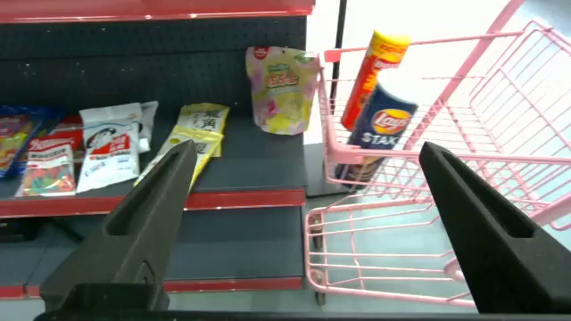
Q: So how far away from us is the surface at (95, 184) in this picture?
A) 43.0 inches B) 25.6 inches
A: B
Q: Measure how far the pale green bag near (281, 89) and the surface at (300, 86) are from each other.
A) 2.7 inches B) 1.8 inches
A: B
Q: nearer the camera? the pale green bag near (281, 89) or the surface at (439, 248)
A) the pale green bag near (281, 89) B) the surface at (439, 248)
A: A
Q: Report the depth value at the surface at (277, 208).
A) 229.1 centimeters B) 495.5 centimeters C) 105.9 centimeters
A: C
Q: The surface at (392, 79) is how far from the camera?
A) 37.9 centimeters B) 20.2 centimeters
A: A
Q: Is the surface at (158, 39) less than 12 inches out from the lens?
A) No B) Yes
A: A
